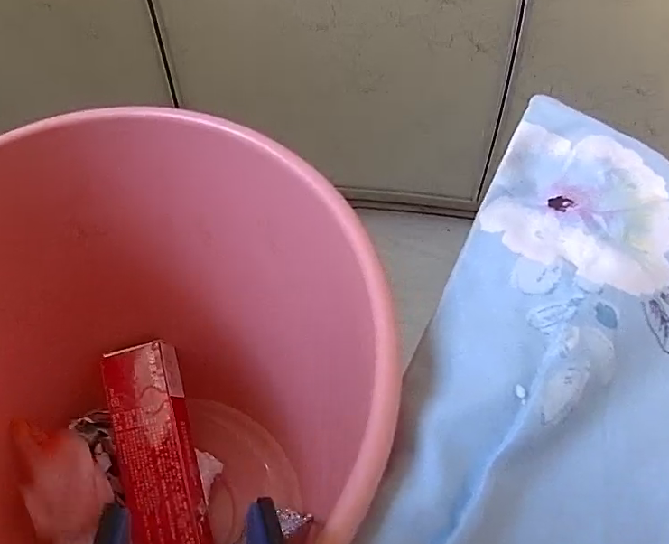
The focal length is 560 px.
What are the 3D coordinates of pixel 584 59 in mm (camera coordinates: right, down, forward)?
(300, -250, 566)

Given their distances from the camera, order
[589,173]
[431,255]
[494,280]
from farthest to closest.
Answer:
[431,255], [589,173], [494,280]

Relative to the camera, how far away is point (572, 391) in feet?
0.48

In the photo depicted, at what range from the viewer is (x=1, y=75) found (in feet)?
1.93

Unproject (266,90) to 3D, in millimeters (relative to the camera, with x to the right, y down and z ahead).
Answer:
(-71, -218, 641)

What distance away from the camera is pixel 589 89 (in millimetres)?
598

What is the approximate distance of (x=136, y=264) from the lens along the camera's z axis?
268mm

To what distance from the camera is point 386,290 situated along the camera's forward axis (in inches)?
6.15

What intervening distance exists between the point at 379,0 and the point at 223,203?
1.389 ft

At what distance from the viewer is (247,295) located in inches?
10.08

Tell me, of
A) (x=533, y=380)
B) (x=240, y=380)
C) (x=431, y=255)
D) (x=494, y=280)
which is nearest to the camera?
(x=533, y=380)

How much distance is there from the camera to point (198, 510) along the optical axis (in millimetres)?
289

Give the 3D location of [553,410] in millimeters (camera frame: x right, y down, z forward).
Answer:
(63, 35, 144)

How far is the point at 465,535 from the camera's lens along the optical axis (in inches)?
4.92

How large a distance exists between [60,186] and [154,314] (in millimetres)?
100

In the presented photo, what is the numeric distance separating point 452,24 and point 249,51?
8.94 inches

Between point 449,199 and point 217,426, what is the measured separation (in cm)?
52.7

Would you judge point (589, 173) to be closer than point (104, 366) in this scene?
Yes

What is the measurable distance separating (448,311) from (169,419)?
19.5 centimetres

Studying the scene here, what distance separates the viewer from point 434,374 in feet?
0.51

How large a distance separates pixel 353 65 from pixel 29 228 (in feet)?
1.52

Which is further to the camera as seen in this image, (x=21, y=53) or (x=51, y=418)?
(x=21, y=53)

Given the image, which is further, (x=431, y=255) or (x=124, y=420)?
(x=431, y=255)
